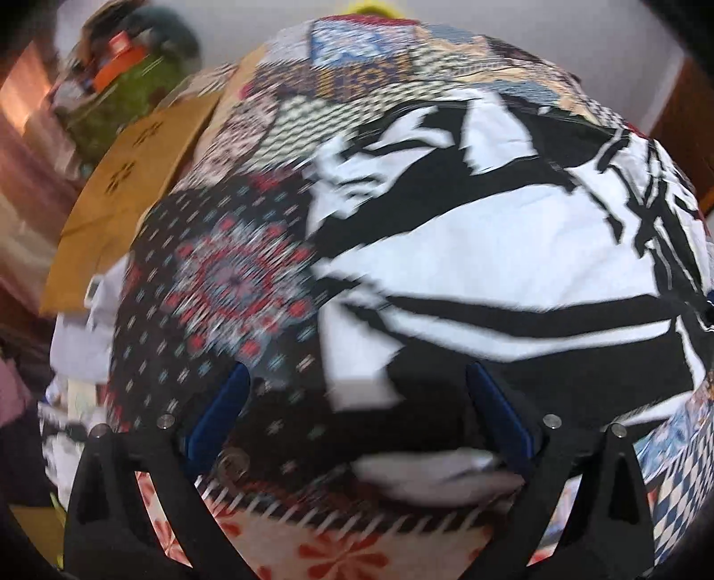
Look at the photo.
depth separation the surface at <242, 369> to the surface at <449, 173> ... 54 mm
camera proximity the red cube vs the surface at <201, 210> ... Not in frame
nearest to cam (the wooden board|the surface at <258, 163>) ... The surface at <258, 163>
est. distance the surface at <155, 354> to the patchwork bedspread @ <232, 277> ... 76 mm
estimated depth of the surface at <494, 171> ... 145 mm
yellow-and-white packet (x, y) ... Not in the image
